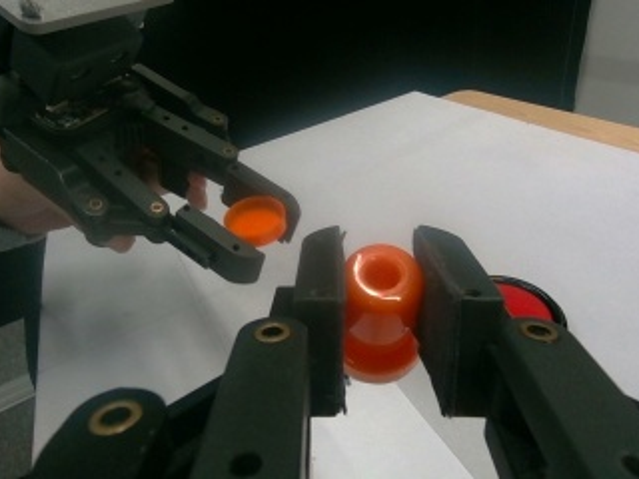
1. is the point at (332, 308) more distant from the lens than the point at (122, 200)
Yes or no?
No
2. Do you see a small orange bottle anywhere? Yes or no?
Yes
